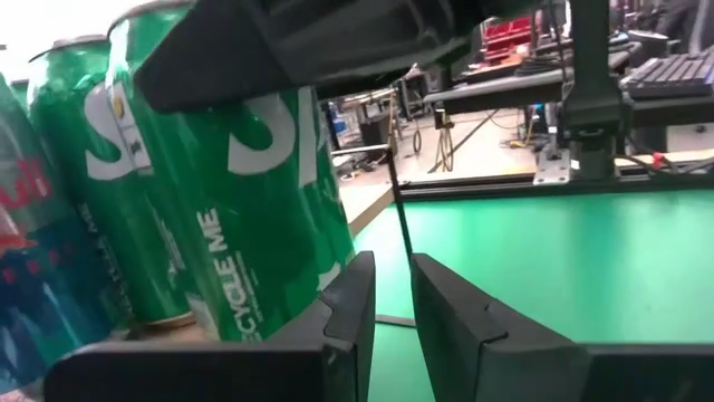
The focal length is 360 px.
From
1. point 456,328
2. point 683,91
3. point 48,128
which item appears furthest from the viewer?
point 683,91

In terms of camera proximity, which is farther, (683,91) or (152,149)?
(683,91)

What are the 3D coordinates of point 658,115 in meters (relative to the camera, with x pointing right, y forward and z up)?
(0.614, 0.734, 0.182)

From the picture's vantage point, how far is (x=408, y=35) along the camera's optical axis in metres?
0.081

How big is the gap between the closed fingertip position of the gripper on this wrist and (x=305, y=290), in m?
0.034

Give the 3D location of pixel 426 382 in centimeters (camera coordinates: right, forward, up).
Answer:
(5.3, 28.6, -14.2)

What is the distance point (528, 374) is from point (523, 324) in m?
0.020

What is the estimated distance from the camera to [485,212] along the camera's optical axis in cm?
56.2

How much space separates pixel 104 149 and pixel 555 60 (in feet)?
3.526

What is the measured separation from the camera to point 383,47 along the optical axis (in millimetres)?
83

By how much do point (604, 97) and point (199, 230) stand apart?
0.535m

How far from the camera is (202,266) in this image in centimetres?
11.3

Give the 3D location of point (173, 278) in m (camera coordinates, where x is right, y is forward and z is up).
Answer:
(-0.072, 0.138, -0.029)

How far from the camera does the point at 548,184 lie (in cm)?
56.3

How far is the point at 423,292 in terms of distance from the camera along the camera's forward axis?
0.088 m

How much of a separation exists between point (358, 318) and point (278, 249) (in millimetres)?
58

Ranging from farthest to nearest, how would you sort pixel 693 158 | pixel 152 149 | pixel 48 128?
pixel 693 158 → pixel 48 128 → pixel 152 149

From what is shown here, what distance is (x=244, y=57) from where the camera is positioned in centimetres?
8.8

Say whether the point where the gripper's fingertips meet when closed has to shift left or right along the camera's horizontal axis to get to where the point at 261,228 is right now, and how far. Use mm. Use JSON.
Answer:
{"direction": "left", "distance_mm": 41}

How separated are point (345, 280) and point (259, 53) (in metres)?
0.058

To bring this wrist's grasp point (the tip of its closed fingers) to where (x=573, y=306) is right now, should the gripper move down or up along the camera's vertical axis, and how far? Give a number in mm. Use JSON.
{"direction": "down", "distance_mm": 75}

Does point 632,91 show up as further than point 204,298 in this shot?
Yes

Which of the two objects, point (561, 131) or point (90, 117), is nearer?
point (90, 117)

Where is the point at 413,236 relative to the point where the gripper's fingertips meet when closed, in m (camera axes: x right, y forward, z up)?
(0.070, 0.436, -0.029)

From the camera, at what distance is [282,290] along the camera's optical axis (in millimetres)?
120

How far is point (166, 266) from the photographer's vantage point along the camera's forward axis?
137 mm

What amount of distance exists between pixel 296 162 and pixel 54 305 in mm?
96
